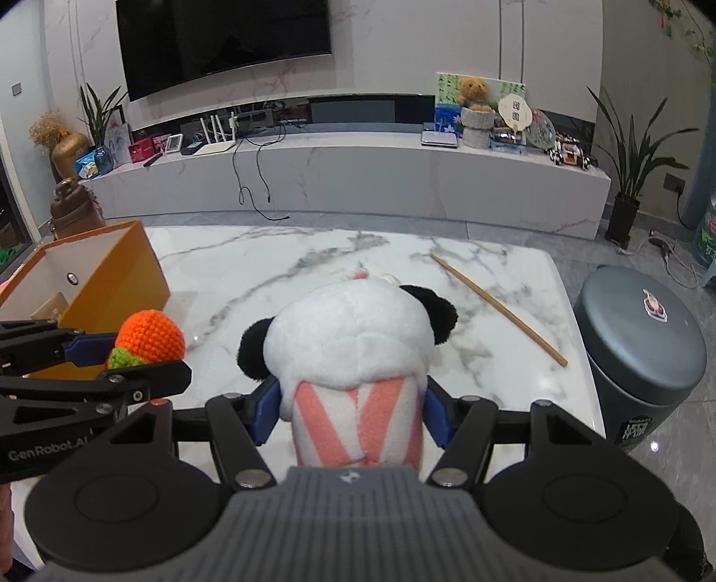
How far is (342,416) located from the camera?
105 mm

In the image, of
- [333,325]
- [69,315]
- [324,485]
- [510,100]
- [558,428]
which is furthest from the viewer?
[510,100]

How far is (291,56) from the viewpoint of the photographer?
3.692 feet

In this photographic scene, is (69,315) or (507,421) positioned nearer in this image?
(507,421)

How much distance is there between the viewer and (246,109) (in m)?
1.413

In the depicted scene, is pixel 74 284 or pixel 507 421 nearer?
pixel 507 421

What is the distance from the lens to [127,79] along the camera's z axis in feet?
4.027

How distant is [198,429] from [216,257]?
0.428m

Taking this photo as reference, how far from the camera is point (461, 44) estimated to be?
3.385 feet

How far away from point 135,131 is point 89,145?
1.570 ft

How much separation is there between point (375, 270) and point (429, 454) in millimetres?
260

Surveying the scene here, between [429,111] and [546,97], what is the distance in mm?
549

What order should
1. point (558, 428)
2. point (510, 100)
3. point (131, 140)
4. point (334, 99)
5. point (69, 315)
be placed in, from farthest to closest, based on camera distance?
point (131, 140) → point (334, 99) → point (510, 100) → point (69, 315) → point (558, 428)

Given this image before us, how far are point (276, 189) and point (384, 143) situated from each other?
51.3cm

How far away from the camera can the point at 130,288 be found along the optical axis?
0.316 m

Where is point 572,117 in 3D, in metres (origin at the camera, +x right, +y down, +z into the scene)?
(0.981, -0.824, 1.095)

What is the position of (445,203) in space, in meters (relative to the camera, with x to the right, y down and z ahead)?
(0.373, -0.399, 1.291)

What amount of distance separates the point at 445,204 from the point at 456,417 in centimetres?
131.9

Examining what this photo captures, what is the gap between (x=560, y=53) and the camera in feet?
2.995

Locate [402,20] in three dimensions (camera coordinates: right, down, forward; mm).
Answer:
(206, -1166, 1012)

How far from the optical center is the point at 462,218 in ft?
4.311

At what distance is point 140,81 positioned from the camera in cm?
123.9

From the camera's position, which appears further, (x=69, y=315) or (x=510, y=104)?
(x=510, y=104)
